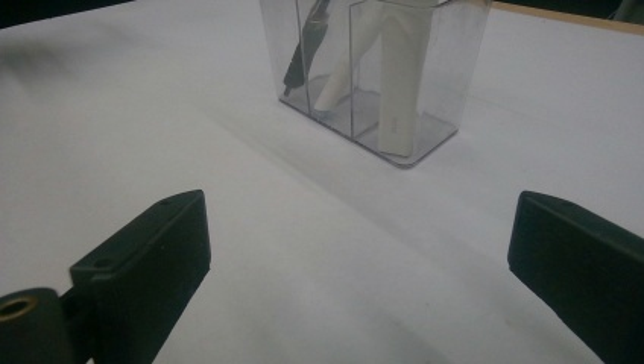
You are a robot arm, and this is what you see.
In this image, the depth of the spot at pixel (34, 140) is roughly 237 millimeters.
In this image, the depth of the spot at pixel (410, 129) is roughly 169 millimeters.
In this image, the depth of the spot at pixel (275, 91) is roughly 268 millimeters.
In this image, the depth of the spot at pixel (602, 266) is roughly 66 millimeters.
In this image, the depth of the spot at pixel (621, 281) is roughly 63 millimeters.
